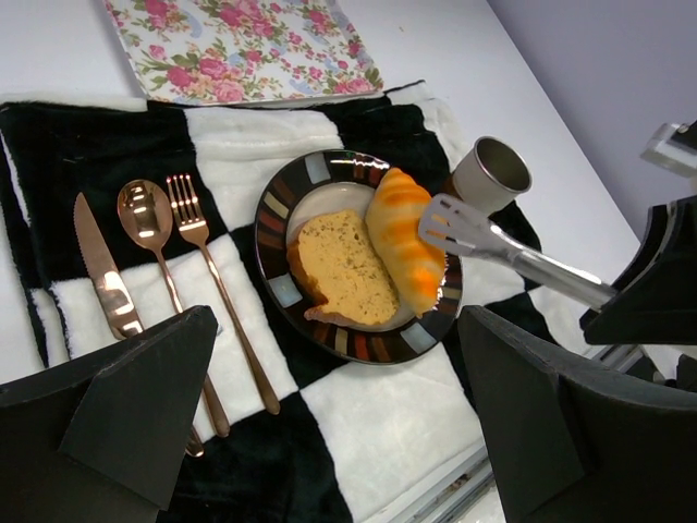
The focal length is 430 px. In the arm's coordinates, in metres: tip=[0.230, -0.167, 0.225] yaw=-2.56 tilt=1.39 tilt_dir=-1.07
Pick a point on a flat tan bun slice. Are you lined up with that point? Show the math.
Flat tan bun slice: pixel (343, 270)
Where the gripper would land if lowered vertically: (226, 406)
Offset right in the picture: about 0.081 m
Offset up in the picture: about 0.116 m
Picture right, in the arm's axes = (cos(yaw), sin(yaw)) = (cos(-2.56), sin(-2.56)) = (-0.836, -0.549)
Picture up, in the arm's axes = (-sin(yaw), cos(yaw)) = (0.549, -0.836)
Move = offset right * picture right + offset up * picture up = 0.081 * (-0.836, -0.549) + 0.116 * (0.549, -0.836) = (-0.004, -0.141) m
Goal = tip + move = (0.230, -0.167) + (-0.004, -0.141) = (0.226, -0.308) m
Length of the move = sqrt((-0.004)^2 + (-0.141)^2) = 0.141 m
Lined up (within 0.02 m)? 0.141 >= 0.02, so no
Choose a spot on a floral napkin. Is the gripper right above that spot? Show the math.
Floral napkin: pixel (240, 49)
Where the gripper would land if lowered vertically: (226, 406)
Offset right in the picture: about -0.037 m (measured in the arm's xy plane; from this camera angle, the point appears right of the landing spot)
Offset up in the picture: about 0.379 m
Picture right, in the arm's axes = (cos(yaw), sin(yaw)) = (cos(-2.56), sin(-2.56)) = (-0.836, -0.549)
Picture up, in the arm's axes = (-sin(yaw), cos(yaw)) = (0.549, -0.836)
Move = offset right * picture right + offset up * picture up = -0.037 * (-0.836, -0.549) + 0.379 * (0.549, -0.836) = (0.239, -0.297) m
Goal = tip + move = (0.230, -0.167) + (0.239, -0.297) = (0.469, -0.464) m
Length of the move = sqrt(0.239^2 + (-0.297)^2) = 0.381 m
Lined up (within 0.02 m)? 0.381 >= 0.02, so no
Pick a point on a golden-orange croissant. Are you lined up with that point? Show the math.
Golden-orange croissant: pixel (401, 234)
Where the gripper would land if lowered vertically: (226, 406)
Offset right in the picture: about 0.127 m
Offset up in the picture: about 0.151 m
Picture right, in the arm's axes = (cos(yaw), sin(yaw)) = (cos(-2.56), sin(-2.56)) = (-0.836, -0.549)
Picture up, in the arm's axes = (-sin(yaw), cos(yaw)) = (0.549, -0.836)
Move = offset right * picture right + offset up * picture up = 0.127 * (-0.836, -0.549) + 0.151 * (0.549, -0.836) = (-0.023, -0.196) m
Goal = tip + move = (0.230, -0.167) + (-0.023, -0.196) = (0.207, -0.363) m
Length of the move = sqrt((-0.023)^2 + (-0.196)^2) = 0.197 m
Lined up (within 0.02 m)? 0.197 >= 0.02, so no
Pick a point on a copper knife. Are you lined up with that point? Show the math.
Copper knife: pixel (104, 271)
Where the gripper would land if lowered vertically: (226, 406)
Offset right in the picture: about -0.102 m
Offset up in the picture: about 0.086 m
Picture right, in the arm's axes = (cos(yaw), sin(yaw)) = (cos(-2.56), sin(-2.56)) = (-0.836, -0.549)
Picture up, in the arm's axes = (-sin(yaw), cos(yaw)) = (0.549, -0.836)
Move = offset right * picture right + offset up * picture up = -0.102 * (-0.836, -0.549) + 0.086 * (0.549, -0.836) = (0.132, -0.016) m
Goal = tip + move = (0.230, -0.167) + (0.132, -0.016) = (0.362, -0.183) m
Length of the move = sqrt(0.132^2 + (-0.016)^2) = 0.133 m
Lined up (within 0.02 m)? 0.133 >= 0.02, so no
